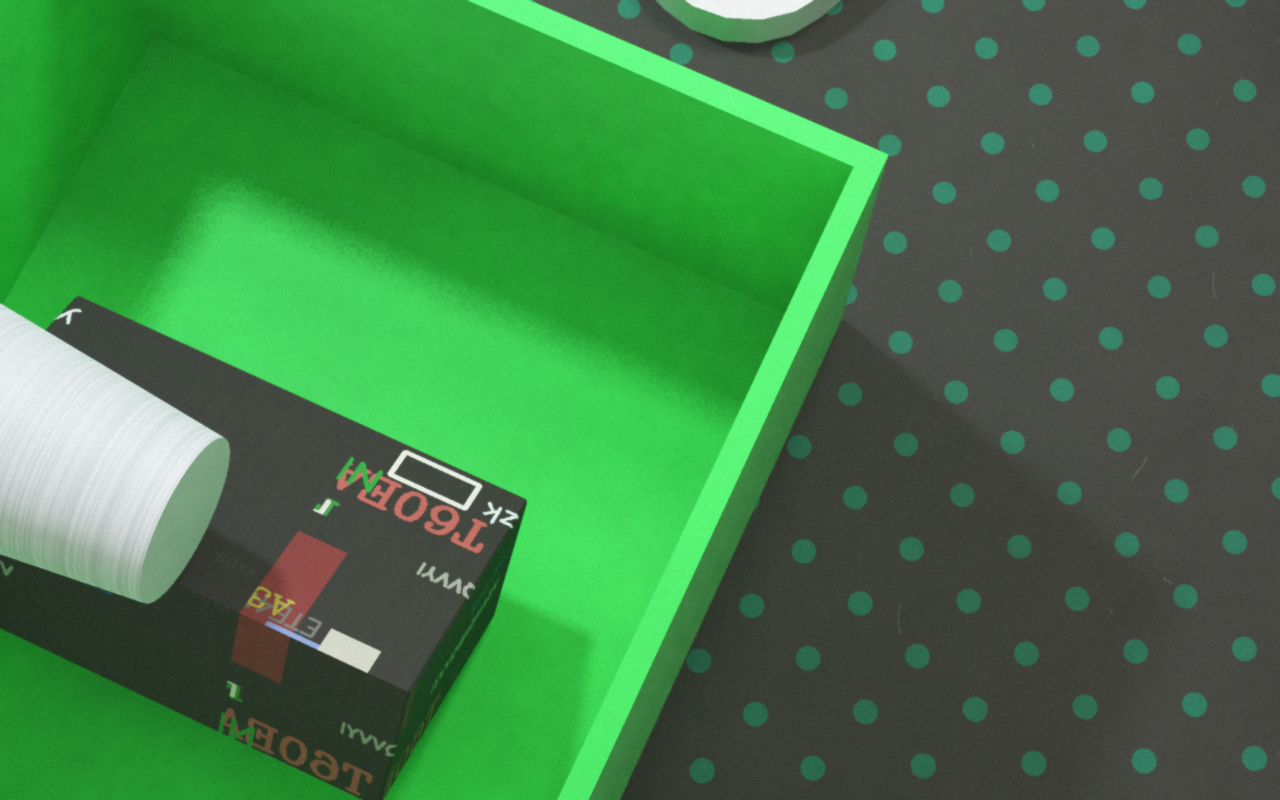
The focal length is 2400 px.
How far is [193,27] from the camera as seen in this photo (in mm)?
913

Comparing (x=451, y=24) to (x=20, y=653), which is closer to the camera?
(x=451, y=24)

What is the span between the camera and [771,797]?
2.846 feet

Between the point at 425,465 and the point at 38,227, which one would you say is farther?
the point at 38,227

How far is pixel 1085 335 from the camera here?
0.92 metres

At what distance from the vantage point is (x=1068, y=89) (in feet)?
3.09

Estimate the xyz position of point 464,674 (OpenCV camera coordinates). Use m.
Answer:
(-0.064, 0.100, 0.876)

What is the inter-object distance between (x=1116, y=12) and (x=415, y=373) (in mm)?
312

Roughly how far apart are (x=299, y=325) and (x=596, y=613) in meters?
0.16

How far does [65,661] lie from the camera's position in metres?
0.88

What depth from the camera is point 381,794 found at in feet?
2.63

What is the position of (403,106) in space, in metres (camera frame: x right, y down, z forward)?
(-0.088, -0.109, 0.889)

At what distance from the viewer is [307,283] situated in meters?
0.92

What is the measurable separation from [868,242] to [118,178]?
0.954ft

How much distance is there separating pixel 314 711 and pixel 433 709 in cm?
5.6

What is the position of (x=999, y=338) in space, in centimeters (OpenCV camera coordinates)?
(13.7, -2.3, 91.4)

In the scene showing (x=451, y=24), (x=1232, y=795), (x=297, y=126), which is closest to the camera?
(x=451, y=24)

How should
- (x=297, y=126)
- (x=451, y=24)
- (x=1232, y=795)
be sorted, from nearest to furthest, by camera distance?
(x=451, y=24)
(x=1232, y=795)
(x=297, y=126)

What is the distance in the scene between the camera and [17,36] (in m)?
0.82

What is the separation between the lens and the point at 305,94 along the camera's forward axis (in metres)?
0.93

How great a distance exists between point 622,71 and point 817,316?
0.327 ft

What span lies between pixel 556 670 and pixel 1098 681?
19.9cm
